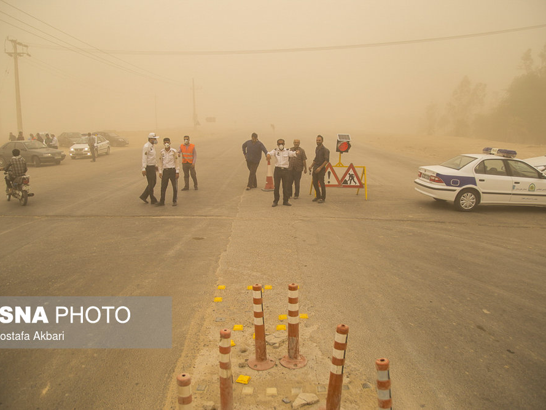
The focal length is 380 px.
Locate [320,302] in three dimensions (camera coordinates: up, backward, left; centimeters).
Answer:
(-132, -517, -65)

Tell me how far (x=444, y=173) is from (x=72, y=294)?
375 inches

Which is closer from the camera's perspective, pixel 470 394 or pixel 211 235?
pixel 470 394

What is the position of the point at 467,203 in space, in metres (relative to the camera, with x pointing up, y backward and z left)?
(0.04, -10.65, -5.41)

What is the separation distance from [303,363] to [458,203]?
28.1 feet

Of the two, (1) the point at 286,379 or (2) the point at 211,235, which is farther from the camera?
(2) the point at 211,235

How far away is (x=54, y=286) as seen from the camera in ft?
18.1

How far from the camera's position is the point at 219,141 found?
42.5 meters

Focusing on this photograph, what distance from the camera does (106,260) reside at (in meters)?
6.65

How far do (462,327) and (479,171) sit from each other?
7255mm

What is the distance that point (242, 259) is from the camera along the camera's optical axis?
6.73 meters

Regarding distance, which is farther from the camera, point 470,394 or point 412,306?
point 412,306

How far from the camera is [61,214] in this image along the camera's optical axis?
984 cm

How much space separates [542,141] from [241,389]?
59.6 meters

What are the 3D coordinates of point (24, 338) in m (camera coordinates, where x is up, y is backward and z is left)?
(-1.54, -4.32, 2.87)

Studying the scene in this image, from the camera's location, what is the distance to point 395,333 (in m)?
4.45

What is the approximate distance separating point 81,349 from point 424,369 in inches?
142

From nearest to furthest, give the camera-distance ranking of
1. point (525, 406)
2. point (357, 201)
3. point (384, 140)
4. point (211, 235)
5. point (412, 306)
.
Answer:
point (525, 406)
point (412, 306)
point (211, 235)
point (357, 201)
point (384, 140)

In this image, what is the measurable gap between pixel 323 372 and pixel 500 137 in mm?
63490

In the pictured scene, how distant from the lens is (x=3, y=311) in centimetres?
483

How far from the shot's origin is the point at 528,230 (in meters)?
9.18

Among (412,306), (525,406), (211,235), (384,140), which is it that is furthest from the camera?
(384,140)

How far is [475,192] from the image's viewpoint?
417 inches
